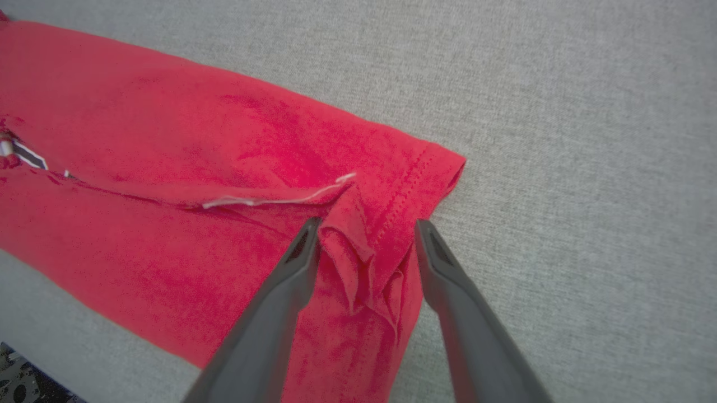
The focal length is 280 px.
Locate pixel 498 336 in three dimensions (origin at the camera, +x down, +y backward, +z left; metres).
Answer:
(0.032, -0.064, -0.033)

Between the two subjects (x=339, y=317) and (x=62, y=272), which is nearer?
(x=339, y=317)

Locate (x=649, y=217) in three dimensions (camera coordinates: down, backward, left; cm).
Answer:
(0.7, -11.6, -13.1)

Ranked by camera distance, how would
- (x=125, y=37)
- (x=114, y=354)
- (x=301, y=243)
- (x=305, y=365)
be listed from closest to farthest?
(x=301, y=243), (x=305, y=365), (x=114, y=354), (x=125, y=37)

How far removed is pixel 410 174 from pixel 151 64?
0.539 feet

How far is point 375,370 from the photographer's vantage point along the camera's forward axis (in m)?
0.12

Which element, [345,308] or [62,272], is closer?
[345,308]

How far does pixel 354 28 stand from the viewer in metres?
0.16

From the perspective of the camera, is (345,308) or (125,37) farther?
(125,37)

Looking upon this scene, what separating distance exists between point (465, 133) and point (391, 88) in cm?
4.6

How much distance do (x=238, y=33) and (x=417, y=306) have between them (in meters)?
0.19

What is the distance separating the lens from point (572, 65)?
138mm

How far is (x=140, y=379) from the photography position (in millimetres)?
142

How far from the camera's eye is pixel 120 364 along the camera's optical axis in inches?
5.74

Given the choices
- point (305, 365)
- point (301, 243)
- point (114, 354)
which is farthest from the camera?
point (114, 354)

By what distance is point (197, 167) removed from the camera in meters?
0.14

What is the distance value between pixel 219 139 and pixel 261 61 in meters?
0.06

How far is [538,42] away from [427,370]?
0.17 meters

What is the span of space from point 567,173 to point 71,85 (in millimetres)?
294

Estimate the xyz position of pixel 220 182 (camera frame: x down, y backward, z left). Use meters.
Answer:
(-0.009, -0.141, 0.069)

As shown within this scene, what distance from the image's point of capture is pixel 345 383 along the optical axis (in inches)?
4.56

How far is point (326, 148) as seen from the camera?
0.423ft

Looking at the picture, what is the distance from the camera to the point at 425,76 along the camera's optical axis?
0.15m
